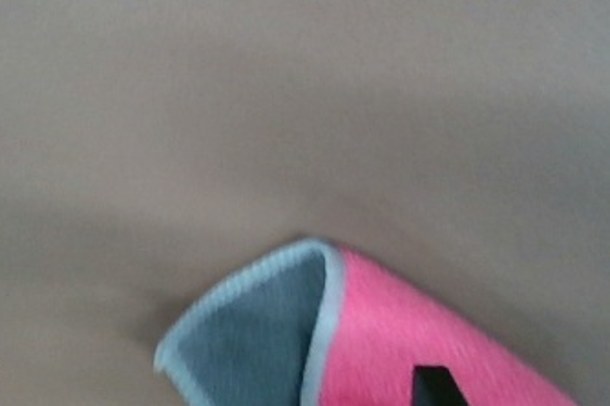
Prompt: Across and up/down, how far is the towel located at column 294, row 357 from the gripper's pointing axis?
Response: 0.024 m right, 0.023 m down

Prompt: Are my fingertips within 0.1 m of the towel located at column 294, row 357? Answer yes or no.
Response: yes

